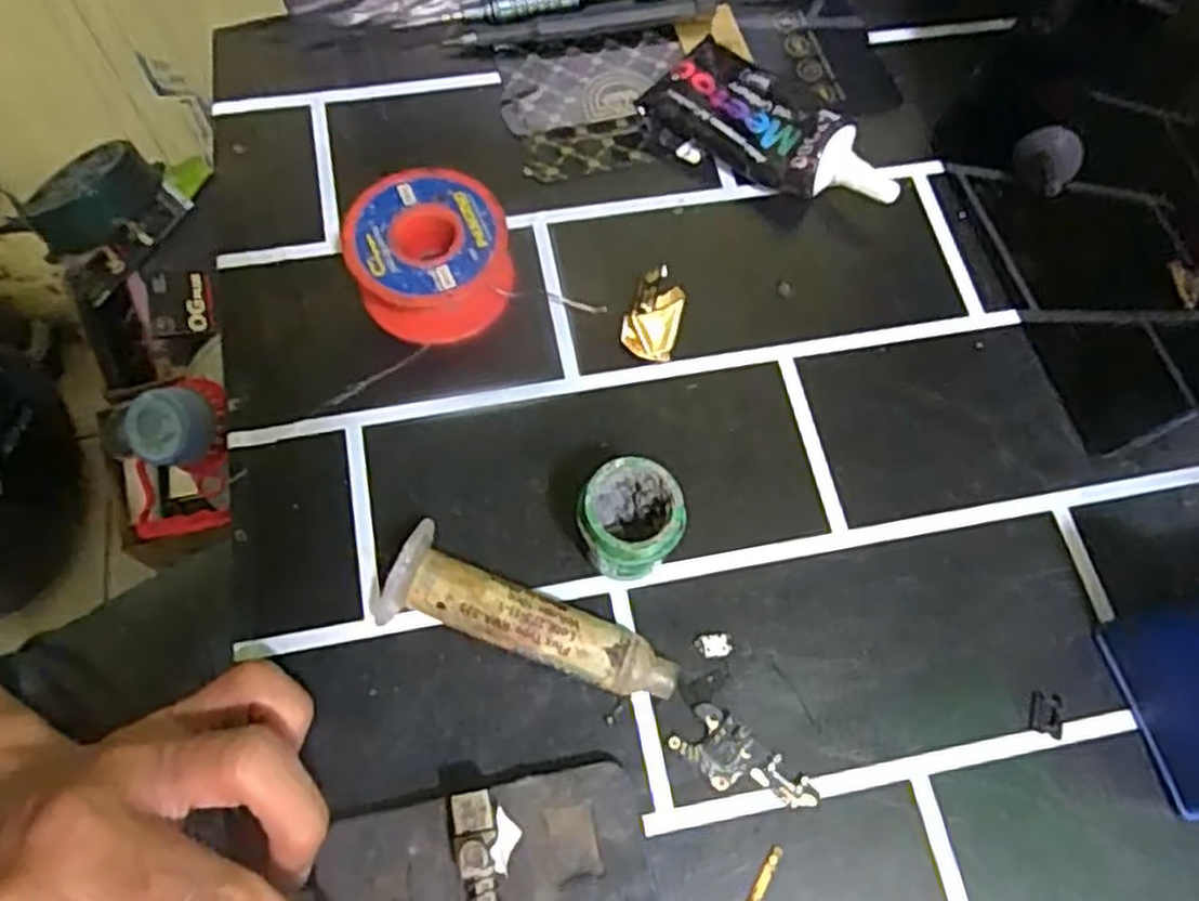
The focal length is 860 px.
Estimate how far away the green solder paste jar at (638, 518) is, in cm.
26.0
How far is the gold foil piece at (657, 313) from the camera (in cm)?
30.4
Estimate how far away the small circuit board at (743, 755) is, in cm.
25.0
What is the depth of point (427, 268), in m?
0.281
